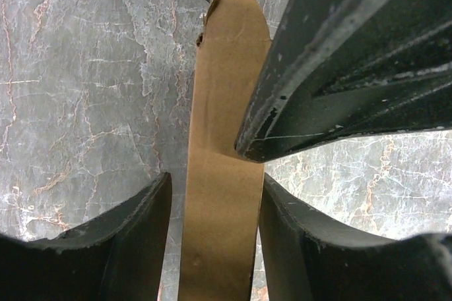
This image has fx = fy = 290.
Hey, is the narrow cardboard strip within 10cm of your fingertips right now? Yes.
